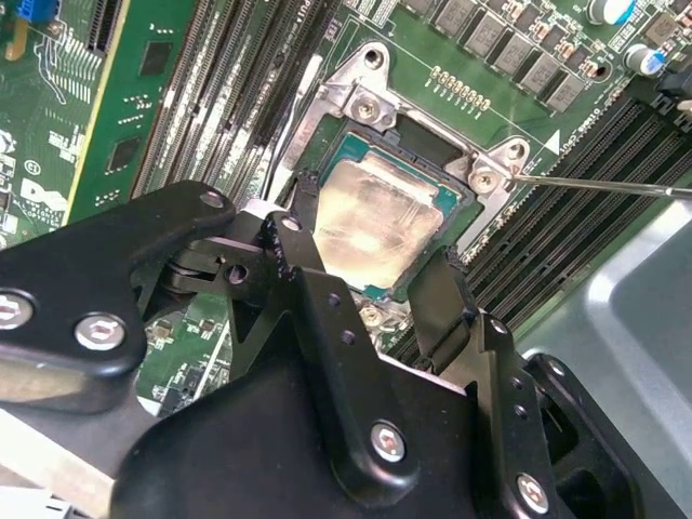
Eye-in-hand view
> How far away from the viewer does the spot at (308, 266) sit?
3.8 inches
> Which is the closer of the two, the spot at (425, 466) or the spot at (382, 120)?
the spot at (425, 466)
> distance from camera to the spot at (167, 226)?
3.4 inches
